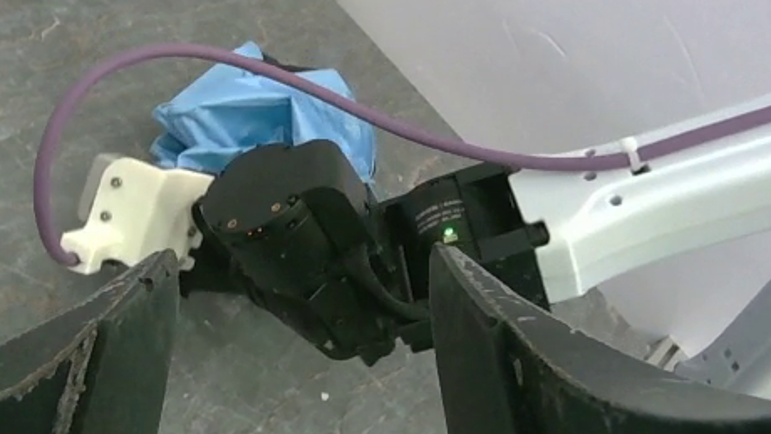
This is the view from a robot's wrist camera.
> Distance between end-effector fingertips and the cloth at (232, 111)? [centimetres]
37.9
